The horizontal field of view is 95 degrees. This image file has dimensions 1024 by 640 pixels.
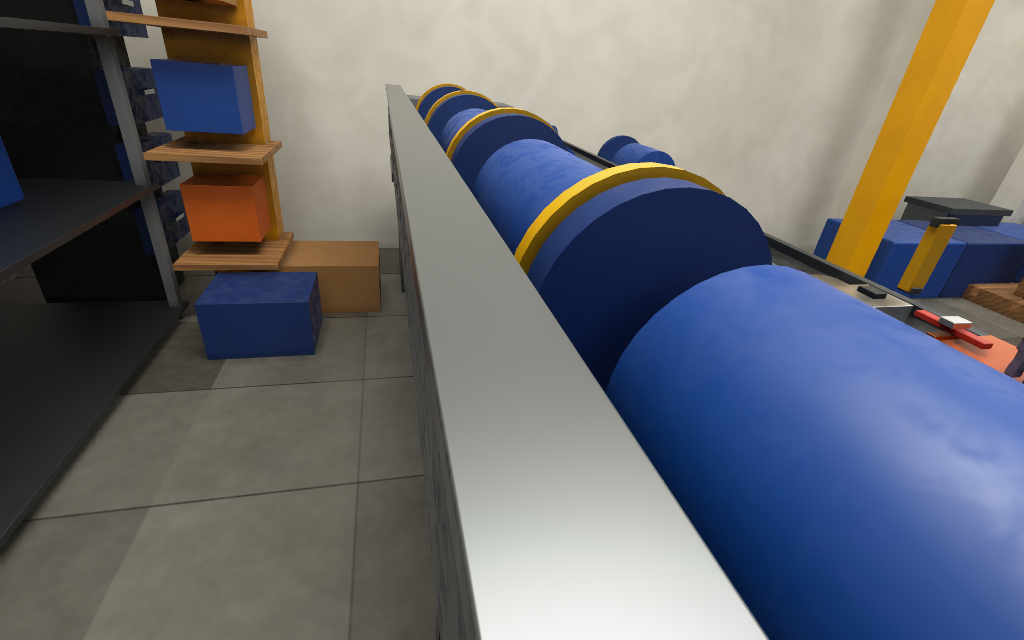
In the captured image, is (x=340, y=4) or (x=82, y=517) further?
(x=340, y=4)

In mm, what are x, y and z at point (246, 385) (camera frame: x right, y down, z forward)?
(-1120, 276, 1991)

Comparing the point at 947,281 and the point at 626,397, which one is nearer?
the point at 626,397

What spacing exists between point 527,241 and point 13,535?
1743 mm

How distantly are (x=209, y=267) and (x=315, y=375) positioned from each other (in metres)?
0.77

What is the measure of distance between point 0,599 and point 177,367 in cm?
102.7

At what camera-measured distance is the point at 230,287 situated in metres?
2.16

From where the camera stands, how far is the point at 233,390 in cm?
195.5

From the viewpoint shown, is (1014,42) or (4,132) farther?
(1014,42)

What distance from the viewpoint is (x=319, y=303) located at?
2.44m

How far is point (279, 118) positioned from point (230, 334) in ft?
5.41

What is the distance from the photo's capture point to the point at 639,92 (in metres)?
3.47

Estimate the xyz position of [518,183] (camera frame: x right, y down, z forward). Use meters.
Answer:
(0.011, -0.240, 0.831)

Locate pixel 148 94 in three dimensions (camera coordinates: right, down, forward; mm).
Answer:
(-1745, -1082, 2265)

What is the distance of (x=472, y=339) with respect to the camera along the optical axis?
0.844 ft

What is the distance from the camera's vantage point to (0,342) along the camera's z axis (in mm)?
1979

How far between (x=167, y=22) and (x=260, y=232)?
88.5cm

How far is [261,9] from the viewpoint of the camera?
8.970 ft

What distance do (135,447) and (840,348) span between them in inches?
81.42

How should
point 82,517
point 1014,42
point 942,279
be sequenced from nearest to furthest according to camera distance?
point 82,517 < point 942,279 < point 1014,42

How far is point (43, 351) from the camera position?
195.1 cm

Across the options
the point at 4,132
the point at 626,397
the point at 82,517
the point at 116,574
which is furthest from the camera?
the point at 4,132

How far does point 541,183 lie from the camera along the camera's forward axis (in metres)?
0.77
